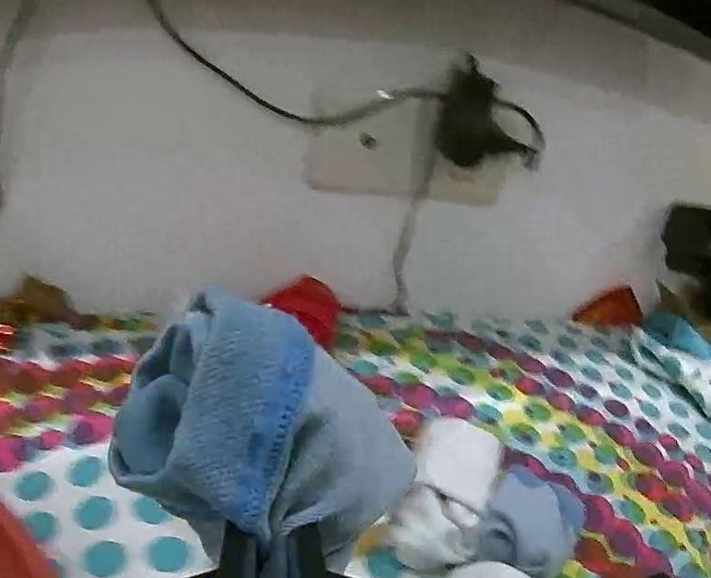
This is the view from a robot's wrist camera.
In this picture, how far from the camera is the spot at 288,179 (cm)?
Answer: The camera is separated from the spot at 288,179 by 45.4 cm.
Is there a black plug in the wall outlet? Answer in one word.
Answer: Yes
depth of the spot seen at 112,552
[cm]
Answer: The spot seen at 112,552 lies at roughly 25.7 cm from the camera.
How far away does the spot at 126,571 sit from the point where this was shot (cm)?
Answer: Measured from the camera, the spot at 126,571 is 24.9 cm away.
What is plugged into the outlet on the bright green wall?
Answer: The wall is white, not green; a black plug is in it.
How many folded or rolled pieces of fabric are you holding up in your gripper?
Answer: Just one
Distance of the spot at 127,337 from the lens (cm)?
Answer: The spot at 127,337 is at a depth of 43.4 cm.
